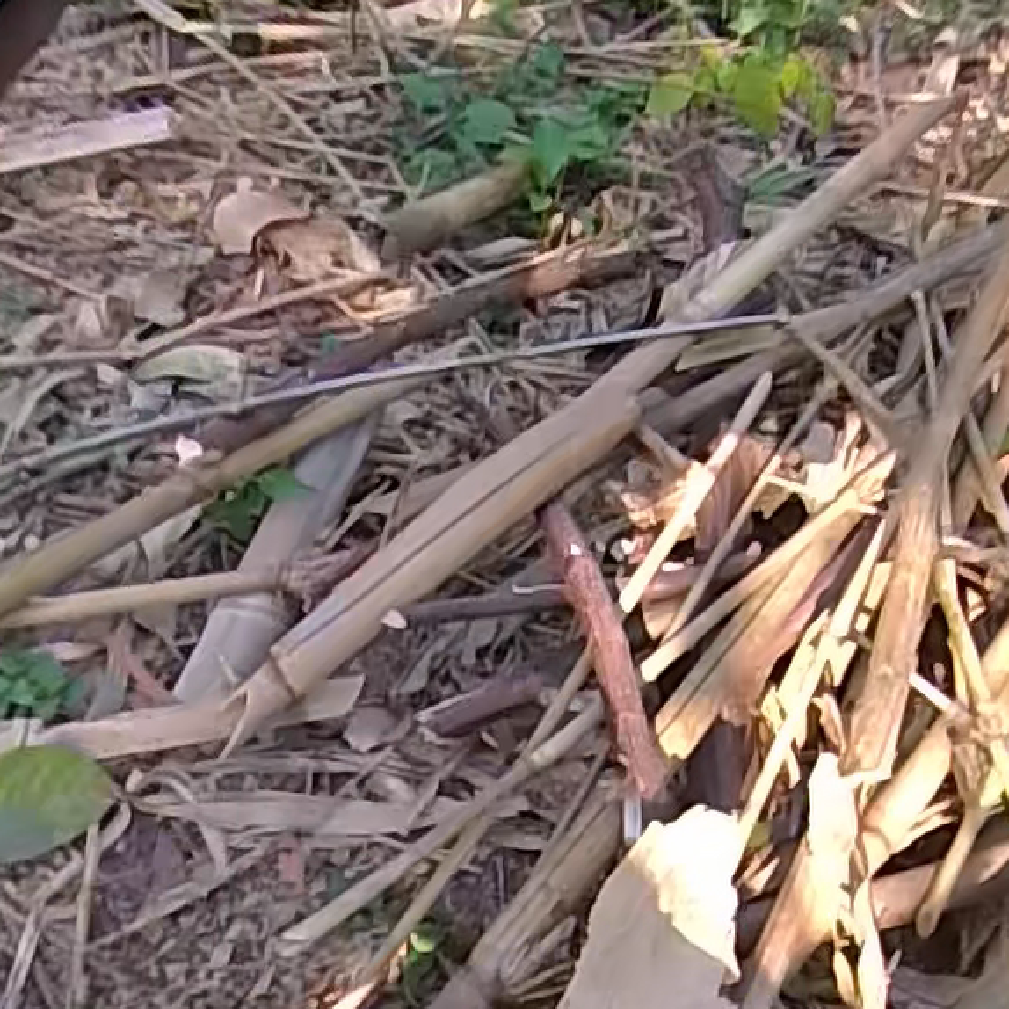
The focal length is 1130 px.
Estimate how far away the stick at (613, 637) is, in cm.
66.8
